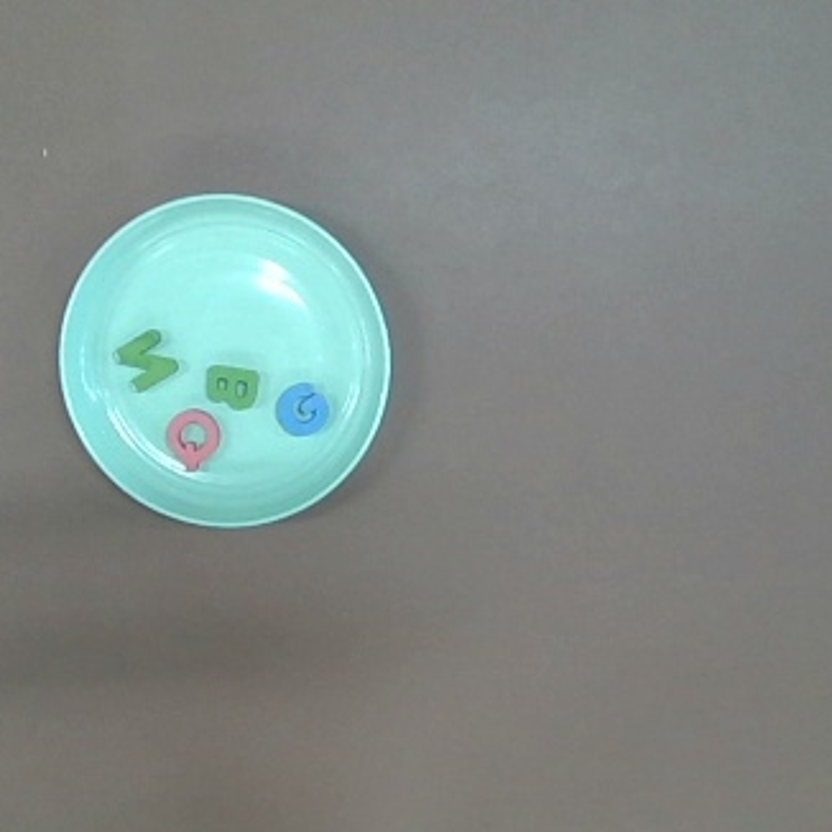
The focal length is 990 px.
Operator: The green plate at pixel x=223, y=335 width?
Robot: ~19.8cm.
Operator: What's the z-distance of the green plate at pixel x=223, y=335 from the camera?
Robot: ~61.0cm.
